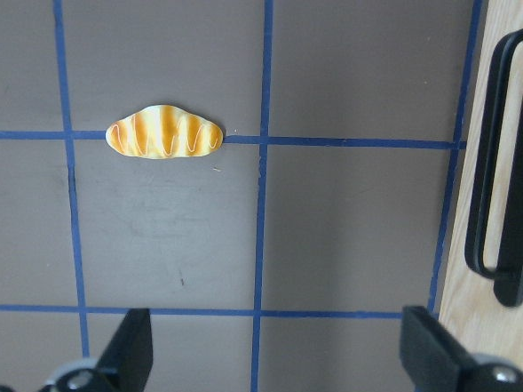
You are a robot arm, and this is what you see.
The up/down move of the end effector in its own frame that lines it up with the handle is 3.3 inches up.
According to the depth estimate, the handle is 12.0 inches from the camera.
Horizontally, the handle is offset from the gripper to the right.
